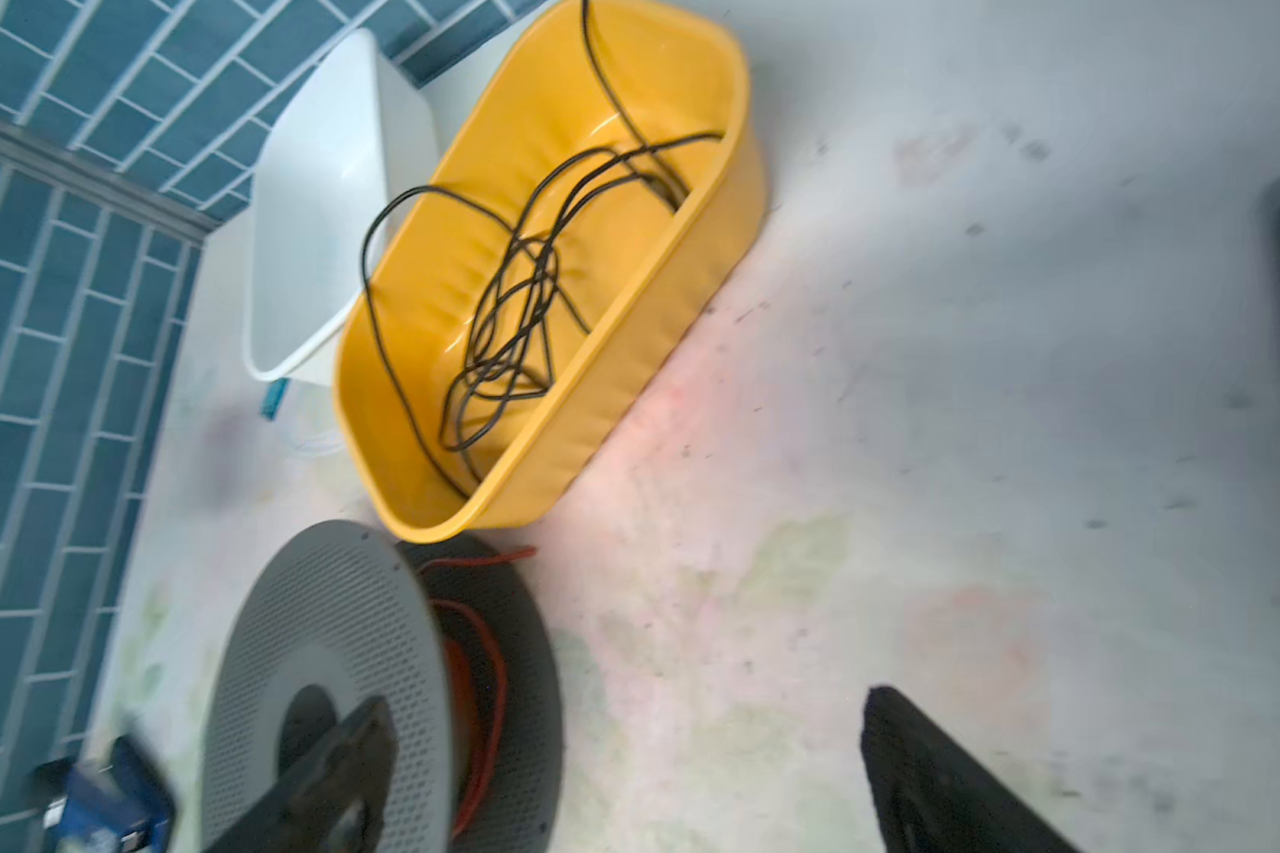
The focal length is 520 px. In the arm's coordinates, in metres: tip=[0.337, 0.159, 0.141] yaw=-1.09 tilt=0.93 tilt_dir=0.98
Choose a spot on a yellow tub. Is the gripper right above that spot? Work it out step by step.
Yellow tub: at (631, 388)
Spot straight below the gripper: (801, 658)
Error right in the image ~ -0.060 m
Error up in the image ~ 0.109 m
Image right, in the arm's axes = (cos(yaw), sin(yaw)) = (cos(-1.09), sin(-1.09)) = (0.462, -0.887)
Image up, in the arm's axes = (-sin(yaw), cos(yaw)) = (0.887, 0.462)
Move = error right * image right + error up * image up = -0.060 * (0.462, -0.887) + 0.109 * (0.887, 0.462) = (0.069, 0.104) m
Goal = tip + move = (0.337, 0.159) + (0.069, 0.104) = (0.406, 0.263) m
Length of the move = sqrt(0.069**2 + 0.104**2) = 0.125 m
Lined up (within 0.02 m)? 0.125 >= 0.02, so no
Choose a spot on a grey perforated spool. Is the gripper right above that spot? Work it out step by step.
Grey perforated spool: at (354, 641)
Spot straight below the gripper: (801, 658)
Error right in the image ~ -0.183 m
Error up in the image ~ 0.004 m
Image right, in the arm's axes = (cos(yaw), sin(yaw)) = (cos(-1.09), sin(-1.09)) = (0.462, -0.887)
Image up, in the arm's axes = (-sin(yaw), cos(yaw)) = (0.887, 0.462)
Move = error right * image right + error up * image up = -0.183 * (0.462, -0.887) + 0.004 * (0.887, 0.462) = (-0.081, 0.164) m
Goal = tip + move = (0.337, 0.159) + (-0.081, 0.164) = (0.256, 0.323) m
Length of the move = sqrt((-0.081)**2 + 0.164**2) = 0.183 m
Lined up (within 0.02 m)? 0.183 >= 0.02, so no
